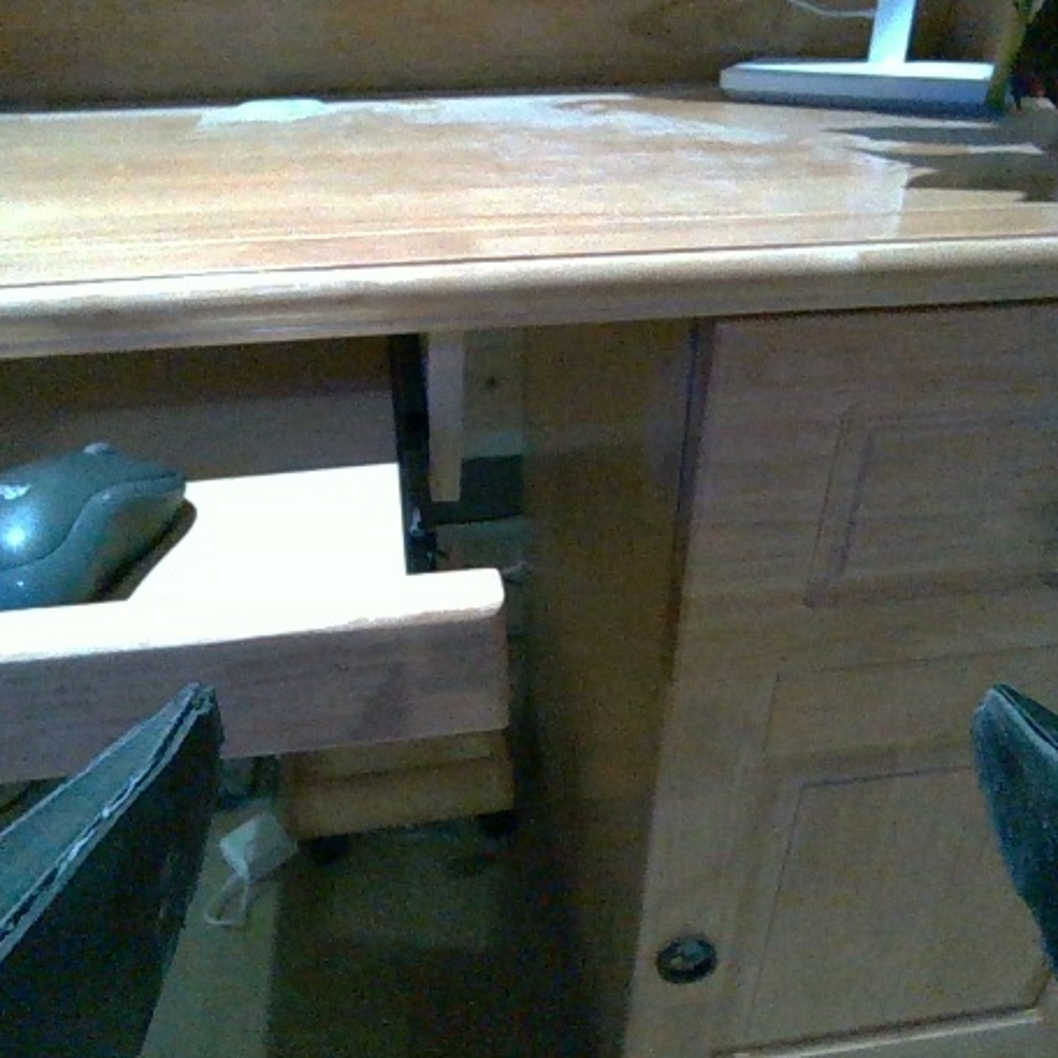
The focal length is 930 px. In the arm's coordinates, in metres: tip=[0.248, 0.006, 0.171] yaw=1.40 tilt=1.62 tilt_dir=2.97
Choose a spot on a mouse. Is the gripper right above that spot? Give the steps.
Mouse: at (45, 532)
Where the gripper would land: (584, 866)
Error right in the image ≈ -0.145 m
Error up in the image ≈ 0.154 m
Image right, in the arm's axes = (cos(yaw), sin(yaw)) = (cos(1.40), sin(1.40)) = (0.170, 0.985)
Image up, in the arm's axes = (-sin(yaw), cos(yaw)) = (-0.985, 0.170)
Move = error right × image right + error up × image up = -0.145 × (0.170, 0.985) + 0.154 × (-0.985, 0.170) = (-0.176, -0.117) m
New position = tip + move = (0.248, 0.006) + (-0.176, -0.117) = (0.072, -0.111) m
Length of the move = √((-0.176)² + (-0.117)²) = 0.211 m
Lined up (within 0.02 m)? 0.211 ≥ 0.02, so no
